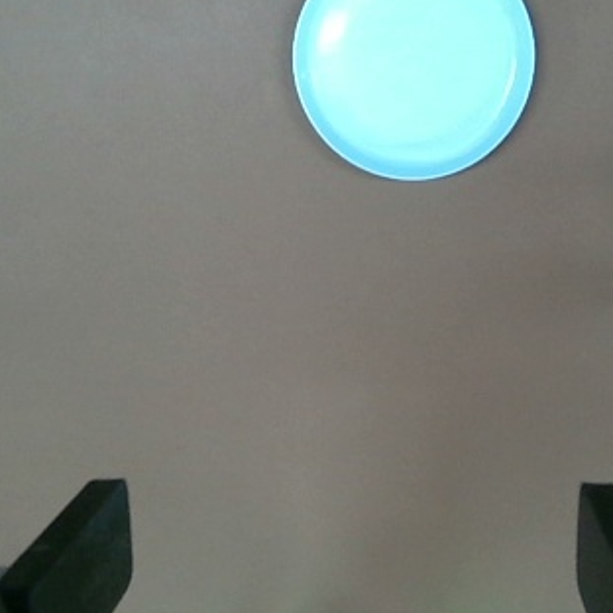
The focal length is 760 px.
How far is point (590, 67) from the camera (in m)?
0.60
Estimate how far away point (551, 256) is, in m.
0.63
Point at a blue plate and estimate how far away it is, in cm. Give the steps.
Location: (415, 38)
Edges: (293, 56), (533, 56)
Apparent size = 533 - 293 = 240 px
Actual size ≈ 18.5 cm
Depth = focal length × actual size / apparent size = 760 × 18.5 / 240 = 58.6 cm
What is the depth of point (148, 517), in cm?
69.6
